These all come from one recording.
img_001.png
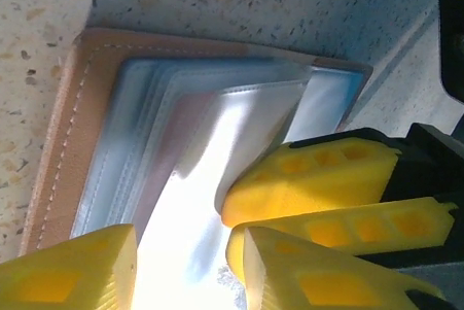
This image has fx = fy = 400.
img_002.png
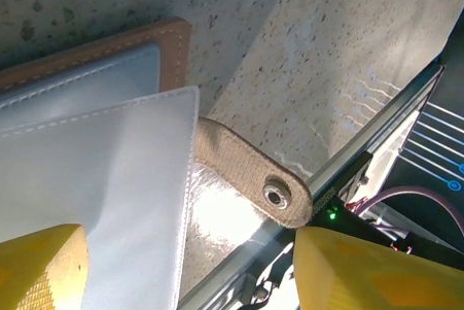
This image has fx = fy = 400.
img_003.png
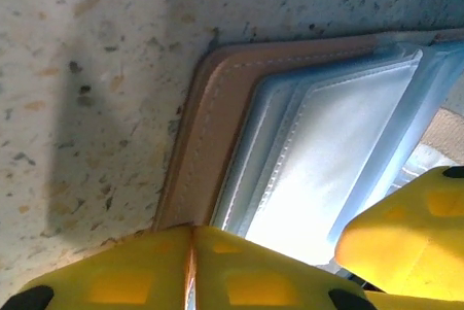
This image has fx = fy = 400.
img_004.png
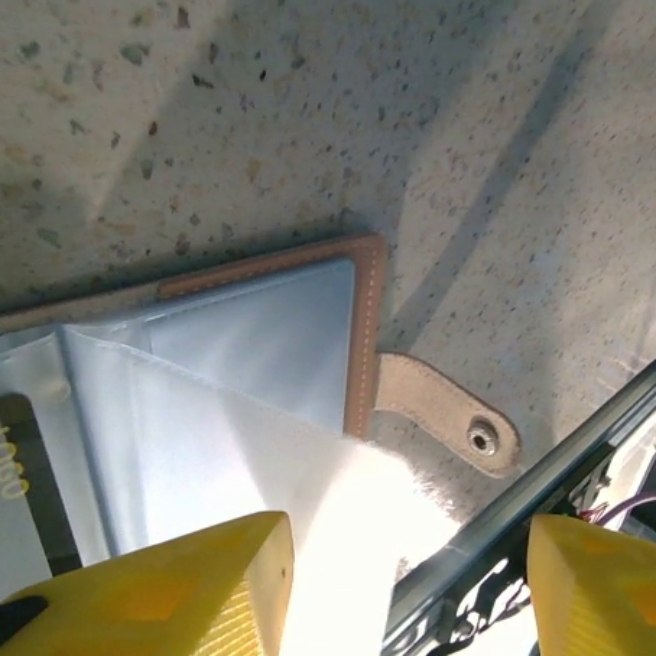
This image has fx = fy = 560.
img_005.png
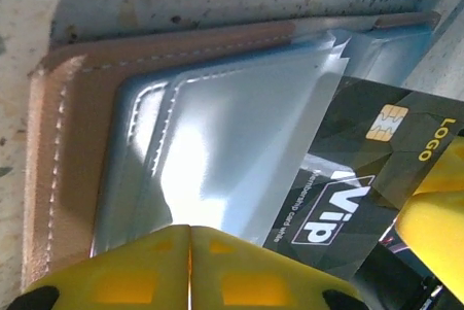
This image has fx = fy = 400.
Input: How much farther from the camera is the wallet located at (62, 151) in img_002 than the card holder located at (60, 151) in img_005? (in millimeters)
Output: 27 millimetres.
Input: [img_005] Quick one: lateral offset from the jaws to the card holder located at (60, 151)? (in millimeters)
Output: Left: 20 millimetres.
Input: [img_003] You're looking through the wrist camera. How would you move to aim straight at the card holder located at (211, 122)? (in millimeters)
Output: Right: 4 millimetres, up: 35 millimetres.
